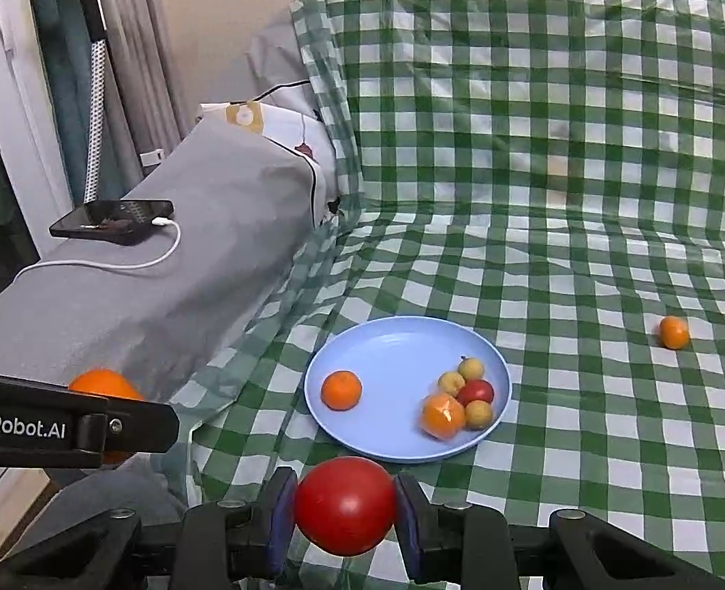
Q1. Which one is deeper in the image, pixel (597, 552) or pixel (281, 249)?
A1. pixel (281, 249)

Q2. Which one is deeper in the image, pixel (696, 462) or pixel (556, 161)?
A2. pixel (556, 161)

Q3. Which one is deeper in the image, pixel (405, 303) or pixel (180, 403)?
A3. pixel (405, 303)

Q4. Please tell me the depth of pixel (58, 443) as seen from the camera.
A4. 104 mm

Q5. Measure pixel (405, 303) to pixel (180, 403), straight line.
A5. 284 mm

